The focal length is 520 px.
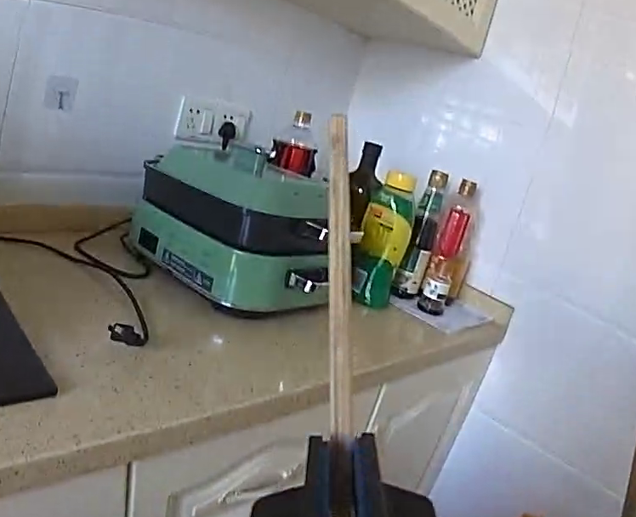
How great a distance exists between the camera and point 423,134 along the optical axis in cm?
121.7

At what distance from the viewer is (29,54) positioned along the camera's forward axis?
741 millimetres

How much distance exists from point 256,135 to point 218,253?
1.710 ft

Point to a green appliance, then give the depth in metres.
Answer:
(238, 236), 0.690 metres

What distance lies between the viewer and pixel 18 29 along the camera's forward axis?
2.322 ft

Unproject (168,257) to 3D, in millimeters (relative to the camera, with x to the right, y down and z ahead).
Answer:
(-228, -5, 783)

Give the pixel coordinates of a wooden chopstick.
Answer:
(337, 296)

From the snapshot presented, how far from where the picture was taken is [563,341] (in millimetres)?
996

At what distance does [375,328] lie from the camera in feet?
2.808

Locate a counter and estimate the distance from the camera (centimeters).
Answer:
(161, 398), 50.7 centimeters

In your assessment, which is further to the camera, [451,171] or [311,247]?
[451,171]

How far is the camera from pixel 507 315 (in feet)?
3.514

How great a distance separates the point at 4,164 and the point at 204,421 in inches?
23.95

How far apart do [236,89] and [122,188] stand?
322 mm

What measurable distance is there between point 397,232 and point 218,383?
1.587 feet

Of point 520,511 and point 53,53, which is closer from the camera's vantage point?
point 53,53

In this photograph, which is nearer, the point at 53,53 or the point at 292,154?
the point at 53,53

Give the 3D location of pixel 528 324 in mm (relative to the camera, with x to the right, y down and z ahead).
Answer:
(449, 133, 1050)

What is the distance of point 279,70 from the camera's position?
3.729ft

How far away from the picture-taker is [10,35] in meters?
0.703
